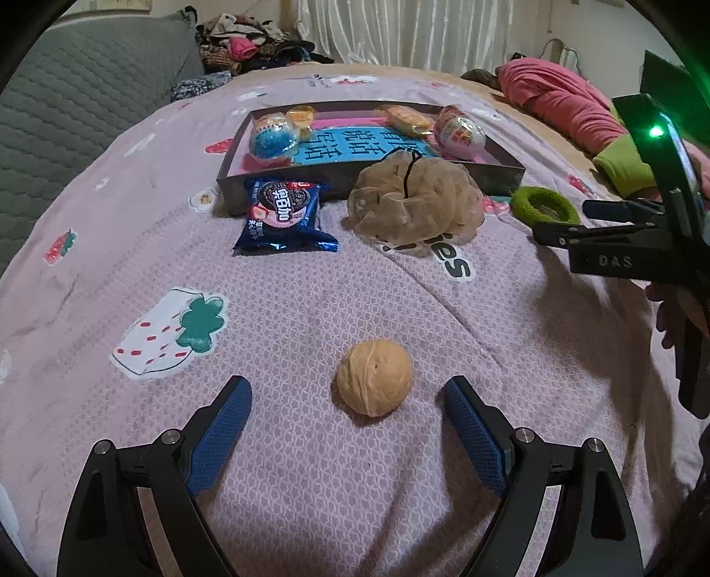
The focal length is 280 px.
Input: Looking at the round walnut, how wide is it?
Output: 3.3cm
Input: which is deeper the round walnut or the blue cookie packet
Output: the blue cookie packet
